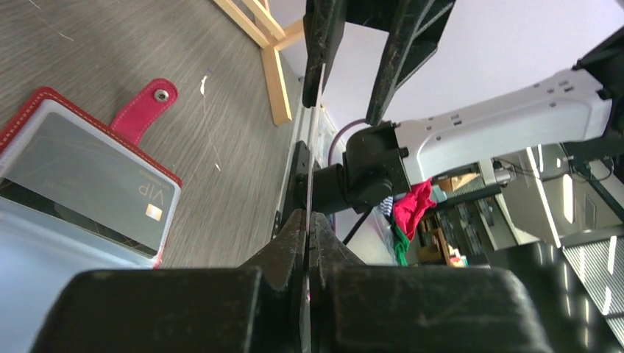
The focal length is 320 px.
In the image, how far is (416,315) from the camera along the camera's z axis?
0.03 meters

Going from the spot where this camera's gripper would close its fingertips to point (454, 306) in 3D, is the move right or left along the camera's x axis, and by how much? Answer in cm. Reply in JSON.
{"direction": "right", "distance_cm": 1.7}

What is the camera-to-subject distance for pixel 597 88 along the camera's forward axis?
294mm

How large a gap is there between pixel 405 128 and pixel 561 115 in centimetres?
14.7

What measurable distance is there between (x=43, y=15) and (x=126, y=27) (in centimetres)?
6.4

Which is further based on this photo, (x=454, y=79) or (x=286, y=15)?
(x=454, y=79)

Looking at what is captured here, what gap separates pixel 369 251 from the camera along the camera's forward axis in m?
0.66

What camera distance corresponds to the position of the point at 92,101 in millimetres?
204

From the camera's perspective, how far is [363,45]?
598 millimetres

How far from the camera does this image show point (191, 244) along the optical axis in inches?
9.50

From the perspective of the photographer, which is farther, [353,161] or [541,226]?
[541,226]

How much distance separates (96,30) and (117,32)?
0.02m

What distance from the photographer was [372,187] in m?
0.36

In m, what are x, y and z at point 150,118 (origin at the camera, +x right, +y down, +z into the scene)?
(-0.117, -0.044, 0.229)

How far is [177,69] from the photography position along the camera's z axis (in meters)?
0.29

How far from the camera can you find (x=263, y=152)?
390 millimetres

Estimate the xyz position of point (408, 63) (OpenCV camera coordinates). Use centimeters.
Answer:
(5.0, -6.0, 16.5)

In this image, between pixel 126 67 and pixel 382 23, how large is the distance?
191 mm

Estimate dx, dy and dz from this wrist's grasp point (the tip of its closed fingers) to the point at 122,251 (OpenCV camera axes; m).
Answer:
(-0.106, 0.024, 0.031)

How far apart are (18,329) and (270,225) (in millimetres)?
234

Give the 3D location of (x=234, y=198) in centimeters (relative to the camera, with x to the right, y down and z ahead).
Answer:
(-7.5, 1.9, 30.9)

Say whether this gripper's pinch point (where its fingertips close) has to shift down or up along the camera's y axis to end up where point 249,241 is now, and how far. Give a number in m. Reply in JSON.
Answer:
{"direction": "down", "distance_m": 0.043}

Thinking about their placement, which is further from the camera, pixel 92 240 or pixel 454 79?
pixel 454 79

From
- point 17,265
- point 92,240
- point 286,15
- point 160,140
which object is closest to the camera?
point 17,265

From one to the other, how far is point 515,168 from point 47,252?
99.5 centimetres

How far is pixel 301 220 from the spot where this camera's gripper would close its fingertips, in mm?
23

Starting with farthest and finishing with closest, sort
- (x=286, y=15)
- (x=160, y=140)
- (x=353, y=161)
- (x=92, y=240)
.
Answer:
(x=286, y=15) > (x=353, y=161) > (x=160, y=140) > (x=92, y=240)
